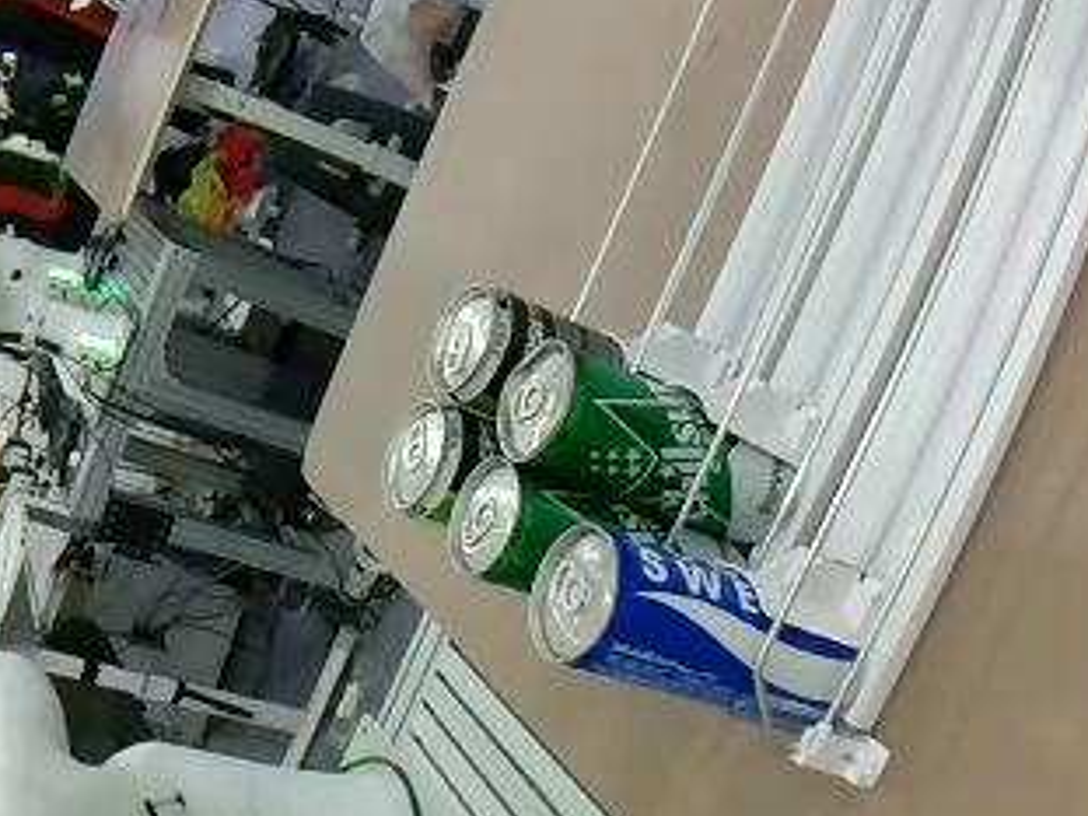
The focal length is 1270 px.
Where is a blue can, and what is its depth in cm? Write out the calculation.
Pixel: (627, 611)
Edges: (674, 690), (712, 562)
Span in the image = sqrt((712 - 674)^2 + (690 - 562)^2) = 134 px
Actual span ≈ 4.9 cm
Depth = focal length * actual span / span in the image = 1270 * 4.9 / 134 = 46.4 cm
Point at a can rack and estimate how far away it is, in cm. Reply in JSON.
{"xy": [869, 341], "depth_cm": 52.8}
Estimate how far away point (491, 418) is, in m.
0.572
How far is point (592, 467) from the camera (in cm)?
50.4
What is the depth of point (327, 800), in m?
1.039
